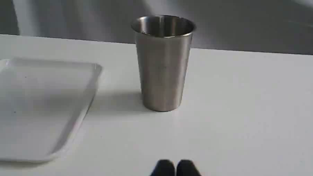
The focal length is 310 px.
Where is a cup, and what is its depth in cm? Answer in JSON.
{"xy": [162, 65], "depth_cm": 41.1}
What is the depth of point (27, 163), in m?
0.360
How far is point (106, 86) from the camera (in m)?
0.526
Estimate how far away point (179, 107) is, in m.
0.482
